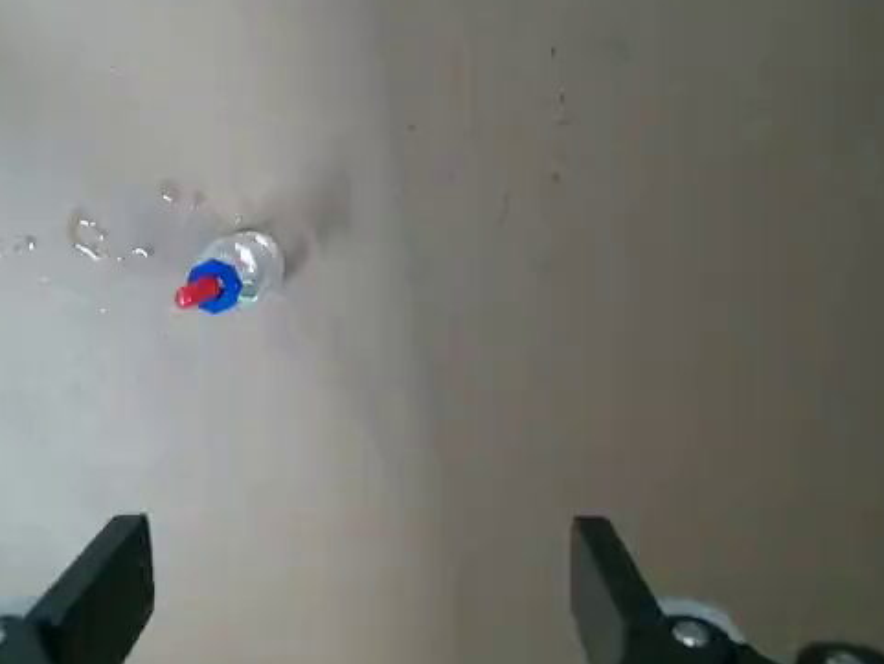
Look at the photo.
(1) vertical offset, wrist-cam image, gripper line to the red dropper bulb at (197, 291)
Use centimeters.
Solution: 0.9 cm up
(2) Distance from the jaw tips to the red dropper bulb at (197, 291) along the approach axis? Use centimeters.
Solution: 30.5 cm
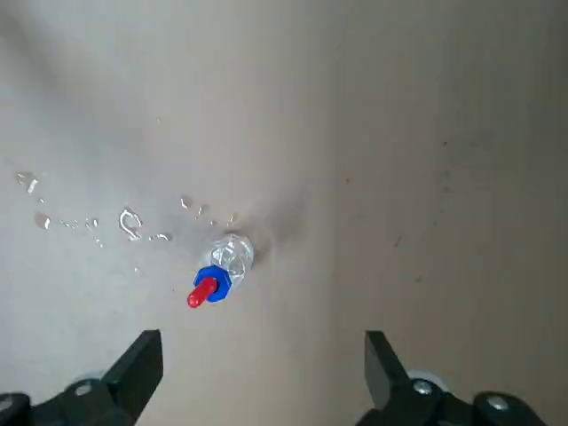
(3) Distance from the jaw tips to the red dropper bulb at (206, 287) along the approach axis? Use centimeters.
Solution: 16.3 cm
